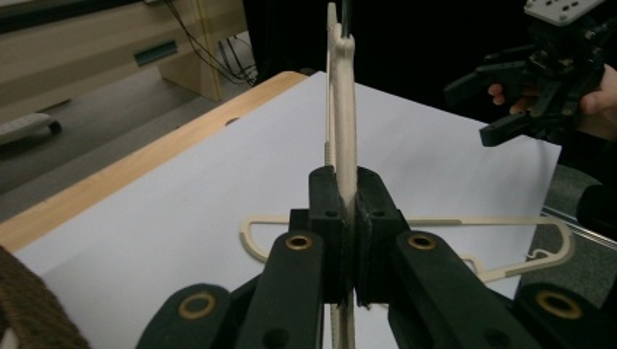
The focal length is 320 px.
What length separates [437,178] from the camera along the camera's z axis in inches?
18.46

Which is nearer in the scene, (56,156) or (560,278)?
(560,278)

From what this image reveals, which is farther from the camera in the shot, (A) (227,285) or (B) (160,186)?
(B) (160,186)

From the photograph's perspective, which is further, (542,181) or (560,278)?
(560,278)

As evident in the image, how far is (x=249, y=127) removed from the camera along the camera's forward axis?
0.576 metres

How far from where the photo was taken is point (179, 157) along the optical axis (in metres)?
0.516

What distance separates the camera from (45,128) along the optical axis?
1.624 meters

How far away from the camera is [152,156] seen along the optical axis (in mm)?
549

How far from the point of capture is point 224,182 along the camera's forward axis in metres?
0.471

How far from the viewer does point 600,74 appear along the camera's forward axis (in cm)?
29.3

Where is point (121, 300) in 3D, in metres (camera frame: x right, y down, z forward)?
(-0.203, 0.136, 0.339)

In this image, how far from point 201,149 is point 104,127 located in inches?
57.68

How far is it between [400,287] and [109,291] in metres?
0.381

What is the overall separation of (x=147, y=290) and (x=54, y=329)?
0.334 feet

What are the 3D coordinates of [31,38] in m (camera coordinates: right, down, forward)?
(-0.976, -0.480, 1.104)

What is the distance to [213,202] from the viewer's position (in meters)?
0.442

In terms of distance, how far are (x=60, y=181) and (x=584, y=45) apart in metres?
1.723

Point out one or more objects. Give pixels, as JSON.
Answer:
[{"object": "hanger", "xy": [344, 109]}]
